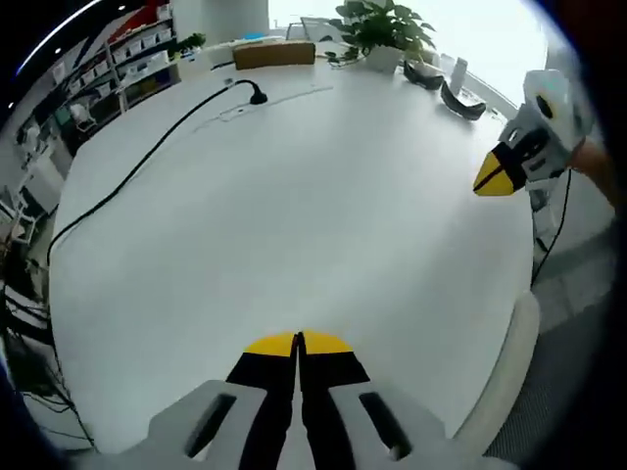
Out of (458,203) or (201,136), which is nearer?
(458,203)

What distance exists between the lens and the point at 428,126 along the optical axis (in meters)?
0.340

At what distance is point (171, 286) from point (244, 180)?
0.470 feet

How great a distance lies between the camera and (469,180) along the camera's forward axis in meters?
0.258

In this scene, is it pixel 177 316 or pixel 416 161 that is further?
pixel 416 161

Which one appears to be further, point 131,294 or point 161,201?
point 161,201

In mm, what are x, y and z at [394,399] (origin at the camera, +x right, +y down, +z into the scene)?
(29, 53, 47)

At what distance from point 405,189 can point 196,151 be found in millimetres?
303

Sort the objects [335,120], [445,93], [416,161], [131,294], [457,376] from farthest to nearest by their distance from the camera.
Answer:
[445,93]
[335,120]
[416,161]
[131,294]
[457,376]

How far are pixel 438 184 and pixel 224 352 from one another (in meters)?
0.319

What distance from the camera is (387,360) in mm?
137

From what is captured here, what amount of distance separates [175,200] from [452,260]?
329 millimetres

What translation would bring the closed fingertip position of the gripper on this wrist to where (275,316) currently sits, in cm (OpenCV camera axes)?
(-2.1, 1.3, 3.1)

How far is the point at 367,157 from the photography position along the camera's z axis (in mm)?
261

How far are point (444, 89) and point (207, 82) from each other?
0.802 meters

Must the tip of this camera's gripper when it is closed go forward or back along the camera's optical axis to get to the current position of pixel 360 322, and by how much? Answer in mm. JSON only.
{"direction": "forward", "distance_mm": 30}

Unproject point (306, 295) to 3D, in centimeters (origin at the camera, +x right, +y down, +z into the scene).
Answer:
(0.0, 4.8, 16.6)

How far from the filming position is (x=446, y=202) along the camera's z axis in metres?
0.227

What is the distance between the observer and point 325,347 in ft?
0.285

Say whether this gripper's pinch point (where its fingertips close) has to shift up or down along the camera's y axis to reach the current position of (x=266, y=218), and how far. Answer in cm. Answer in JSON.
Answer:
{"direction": "up", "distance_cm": 6.8}

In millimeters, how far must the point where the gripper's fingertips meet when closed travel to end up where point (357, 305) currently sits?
59

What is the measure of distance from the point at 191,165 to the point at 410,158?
322 millimetres

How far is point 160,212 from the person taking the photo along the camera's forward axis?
0.206 metres

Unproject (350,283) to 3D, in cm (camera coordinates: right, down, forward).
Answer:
(3.8, 4.0, 17.2)

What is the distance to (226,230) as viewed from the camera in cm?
19.5

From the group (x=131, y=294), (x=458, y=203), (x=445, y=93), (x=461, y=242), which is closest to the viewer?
(x=131, y=294)

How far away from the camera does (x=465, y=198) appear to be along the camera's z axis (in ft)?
0.771
